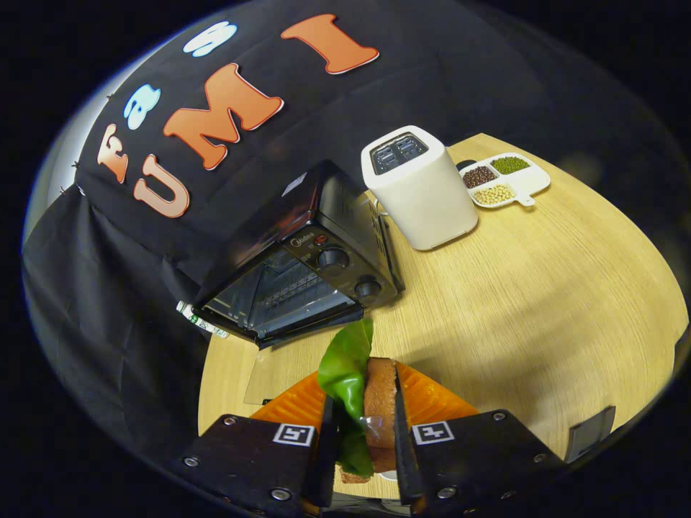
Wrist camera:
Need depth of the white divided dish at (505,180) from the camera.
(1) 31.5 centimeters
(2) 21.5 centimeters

1

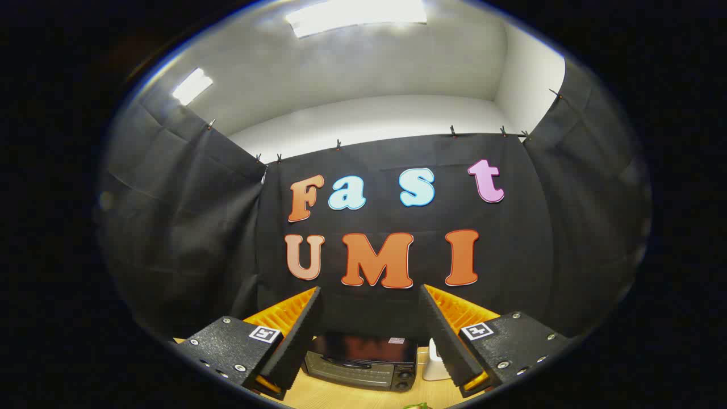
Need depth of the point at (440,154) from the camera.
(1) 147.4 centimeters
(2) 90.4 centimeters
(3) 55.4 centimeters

2

